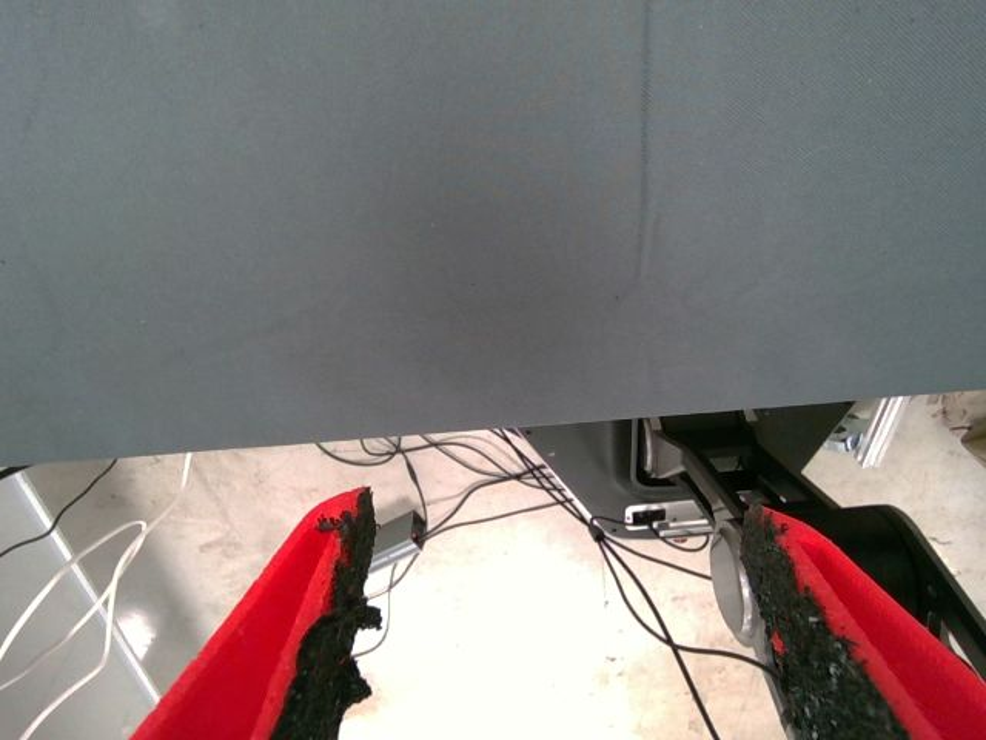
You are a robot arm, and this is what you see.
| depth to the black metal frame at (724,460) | 878 millimetres |
